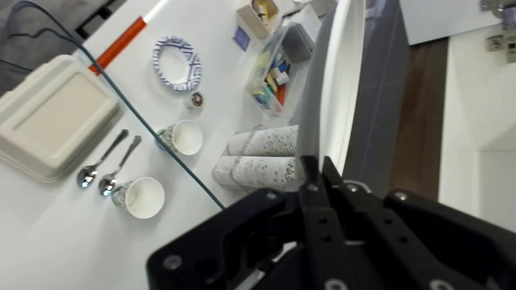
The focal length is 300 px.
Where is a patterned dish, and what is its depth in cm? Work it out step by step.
Pixel: (193, 67)
Endpoints: (163, 37), (191, 91)
Size in pixels = sqrt((191 - 163)^2 + (91 - 37)^2) = 61 px
Real size: about 16.0 cm
Depth = focal length * real size / size in pixels = 300 * 16.0 / 61 = 78.7 cm
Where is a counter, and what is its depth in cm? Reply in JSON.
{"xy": [61, 241], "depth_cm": 61.3}
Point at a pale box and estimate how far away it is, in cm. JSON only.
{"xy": [61, 116], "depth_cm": 56.0}
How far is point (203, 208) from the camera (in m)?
0.90
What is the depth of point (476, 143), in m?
0.62
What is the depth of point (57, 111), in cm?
55.6
